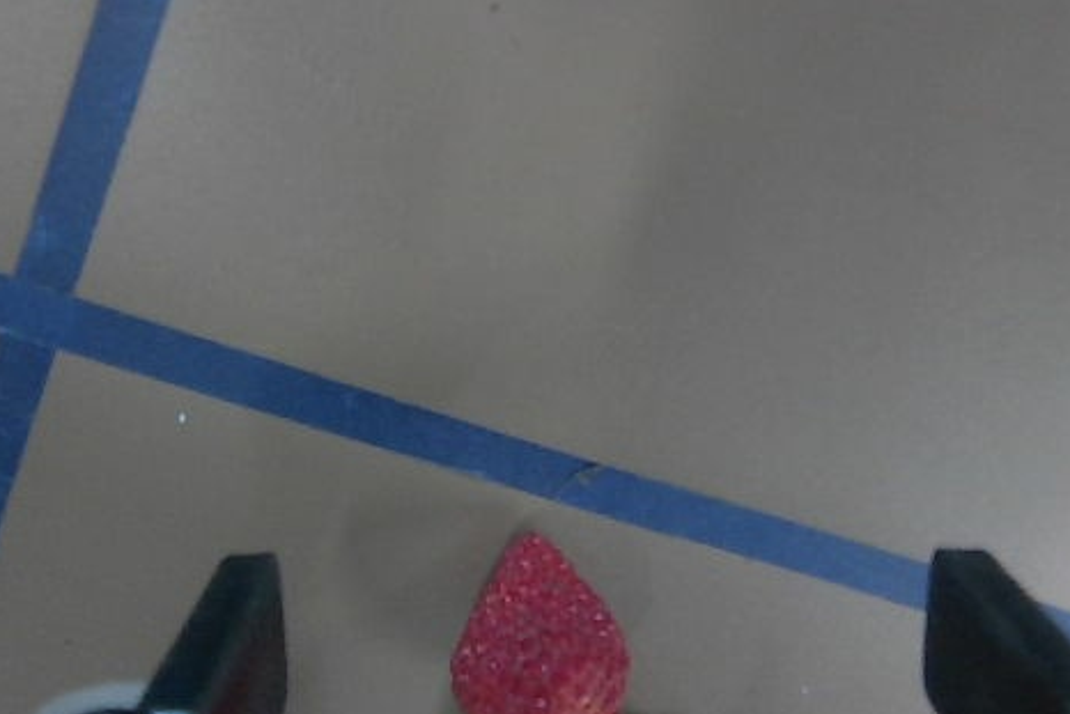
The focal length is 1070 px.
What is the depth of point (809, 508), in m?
0.21
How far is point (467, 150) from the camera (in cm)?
18.0
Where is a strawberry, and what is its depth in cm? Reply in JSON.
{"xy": [538, 669], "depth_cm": 18.5}
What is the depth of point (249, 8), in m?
0.17
